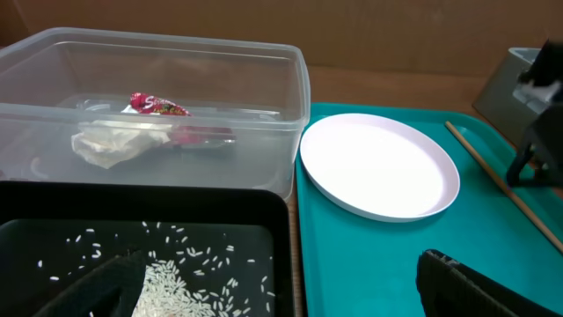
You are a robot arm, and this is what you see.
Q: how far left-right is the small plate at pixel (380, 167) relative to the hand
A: 12.0 cm right
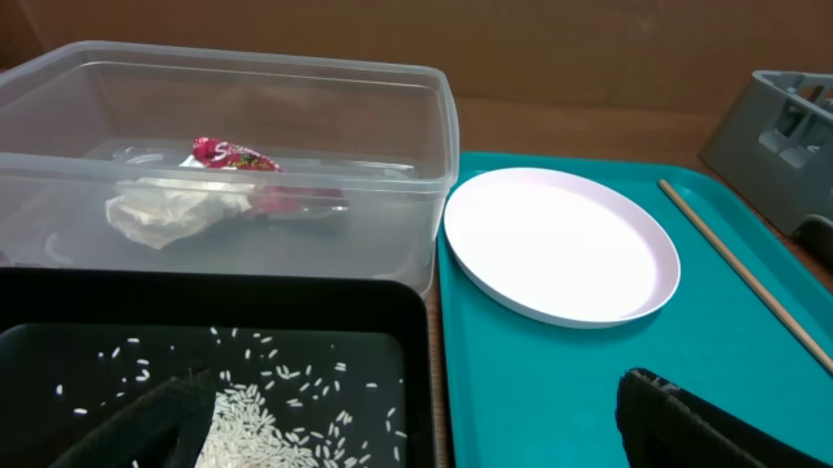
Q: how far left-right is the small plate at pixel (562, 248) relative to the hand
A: 12.0 cm right
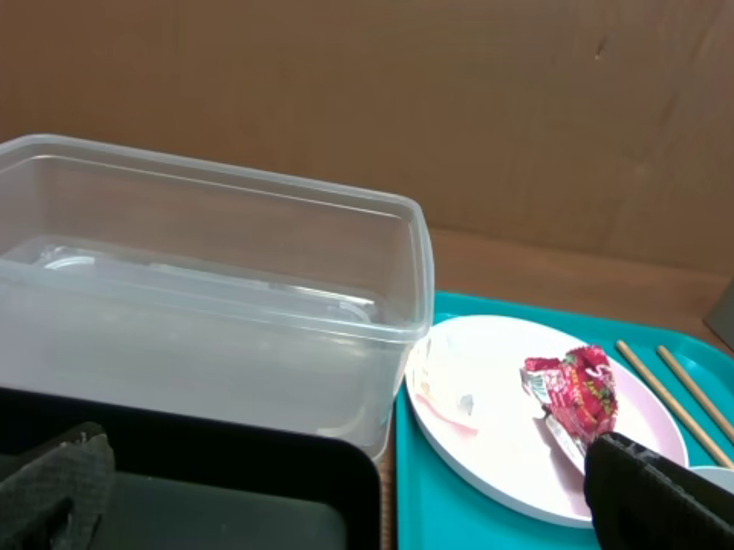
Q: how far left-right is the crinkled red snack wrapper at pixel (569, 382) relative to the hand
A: 15.0 cm right
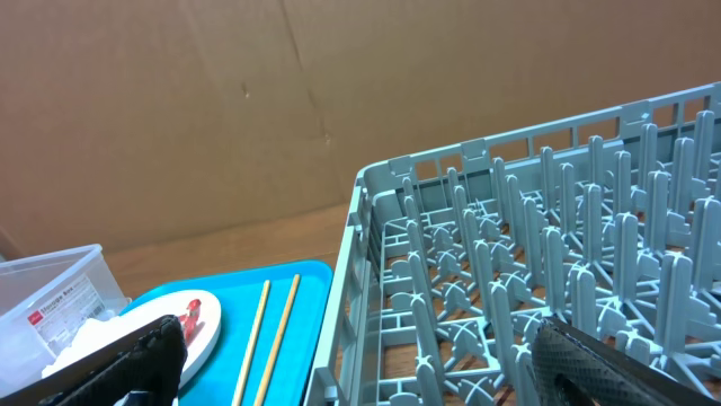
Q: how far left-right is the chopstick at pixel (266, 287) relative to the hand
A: 11.7 cm left
